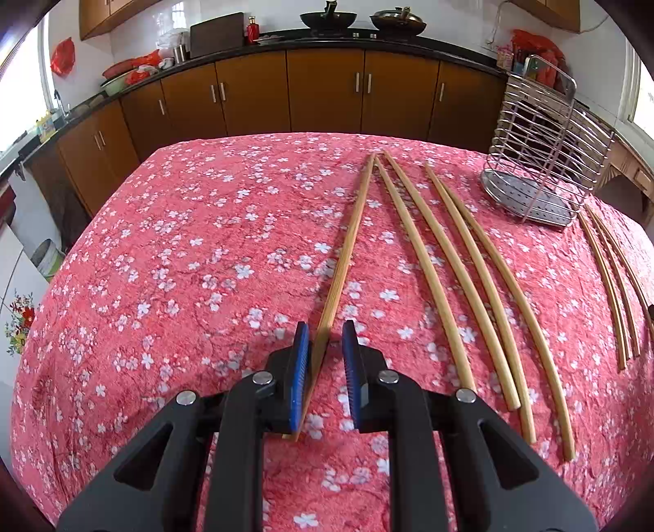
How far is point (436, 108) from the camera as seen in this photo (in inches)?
40.74

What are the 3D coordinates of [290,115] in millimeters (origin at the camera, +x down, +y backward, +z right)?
(-784, -1142, -190)

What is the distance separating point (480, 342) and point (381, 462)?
86 millimetres

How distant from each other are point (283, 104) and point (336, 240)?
4.085 ft

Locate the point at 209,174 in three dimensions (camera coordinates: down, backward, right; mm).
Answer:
(-97, -234, -124)

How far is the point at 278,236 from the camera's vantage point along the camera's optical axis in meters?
0.17

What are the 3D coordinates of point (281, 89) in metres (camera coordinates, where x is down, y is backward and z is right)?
(-0.880, -1.021, -0.227)

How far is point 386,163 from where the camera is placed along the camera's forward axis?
9.58 inches

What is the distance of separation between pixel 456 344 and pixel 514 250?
0.370ft

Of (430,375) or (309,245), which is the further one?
(309,245)

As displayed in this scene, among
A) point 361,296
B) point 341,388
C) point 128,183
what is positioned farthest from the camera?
point 128,183

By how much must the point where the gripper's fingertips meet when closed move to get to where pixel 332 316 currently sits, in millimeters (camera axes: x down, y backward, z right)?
(-8, -4, 4)

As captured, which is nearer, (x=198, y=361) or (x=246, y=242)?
(x=198, y=361)

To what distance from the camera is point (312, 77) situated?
3.182 feet

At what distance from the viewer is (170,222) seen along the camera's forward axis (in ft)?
0.62

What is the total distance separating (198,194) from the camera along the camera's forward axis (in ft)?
0.69

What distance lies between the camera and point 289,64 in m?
0.91

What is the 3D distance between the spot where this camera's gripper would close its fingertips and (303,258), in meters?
0.05

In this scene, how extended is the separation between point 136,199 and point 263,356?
23.2cm

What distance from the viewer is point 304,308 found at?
0.14 metres

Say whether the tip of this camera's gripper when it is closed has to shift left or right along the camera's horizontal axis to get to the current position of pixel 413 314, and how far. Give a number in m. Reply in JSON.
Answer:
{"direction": "right", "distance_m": 0.049}

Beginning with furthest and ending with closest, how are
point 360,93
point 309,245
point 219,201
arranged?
1. point 360,93
2. point 219,201
3. point 309,245

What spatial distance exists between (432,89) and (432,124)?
0.663 ft

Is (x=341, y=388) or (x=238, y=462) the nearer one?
(x=238, y=462)

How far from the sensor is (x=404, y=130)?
46.03 inches

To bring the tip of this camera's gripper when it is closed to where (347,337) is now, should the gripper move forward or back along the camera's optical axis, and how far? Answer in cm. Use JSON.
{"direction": "back", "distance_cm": 2.8}

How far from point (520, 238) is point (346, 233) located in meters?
0.16
